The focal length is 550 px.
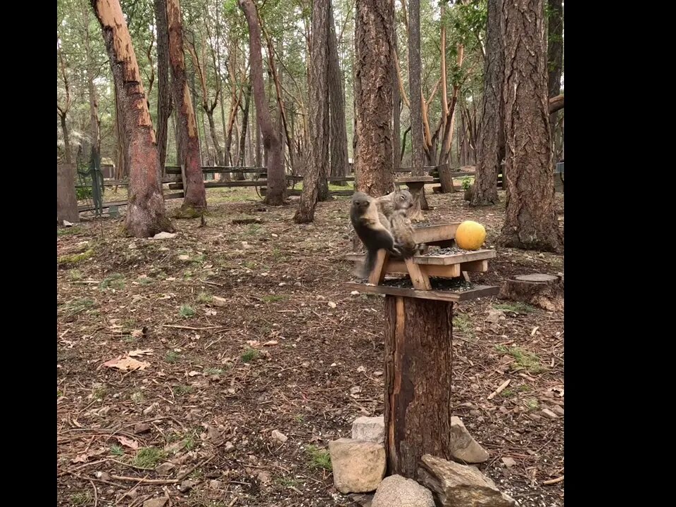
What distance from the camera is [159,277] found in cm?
596

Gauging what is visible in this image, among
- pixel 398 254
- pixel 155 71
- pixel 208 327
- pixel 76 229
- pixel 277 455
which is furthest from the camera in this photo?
pixel 155 71

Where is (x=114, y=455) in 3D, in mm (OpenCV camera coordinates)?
(-1245, 1128, 2986)

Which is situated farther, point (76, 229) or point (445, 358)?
point (76, 229)

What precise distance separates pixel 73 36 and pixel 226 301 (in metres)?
23.4

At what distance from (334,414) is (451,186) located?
12134 mm

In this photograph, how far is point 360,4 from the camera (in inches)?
223

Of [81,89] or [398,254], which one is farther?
[81,89]

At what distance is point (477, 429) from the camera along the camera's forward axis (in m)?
3.40

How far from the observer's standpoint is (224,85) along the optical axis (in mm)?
29942

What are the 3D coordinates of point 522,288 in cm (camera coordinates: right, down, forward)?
(177, 34, 535)

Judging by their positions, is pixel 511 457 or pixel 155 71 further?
pixel 155 71

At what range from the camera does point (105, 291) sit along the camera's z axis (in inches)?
219

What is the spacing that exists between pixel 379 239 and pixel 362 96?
11.9ft

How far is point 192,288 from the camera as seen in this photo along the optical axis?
5.63m

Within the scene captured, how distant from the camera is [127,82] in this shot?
7.36m

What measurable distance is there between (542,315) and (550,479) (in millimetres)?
2386

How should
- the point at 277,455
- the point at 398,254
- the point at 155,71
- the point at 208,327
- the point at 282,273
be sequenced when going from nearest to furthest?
the point at 398,254, the point at 277,455, the point at 208,327, the point at 282,273, the point at 155,71

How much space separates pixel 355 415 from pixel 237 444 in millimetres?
790

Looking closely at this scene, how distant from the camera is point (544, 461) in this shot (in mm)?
3071

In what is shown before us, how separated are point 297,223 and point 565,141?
794cm

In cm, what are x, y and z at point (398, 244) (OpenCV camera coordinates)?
(28, -4, 254)

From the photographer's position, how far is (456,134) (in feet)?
149
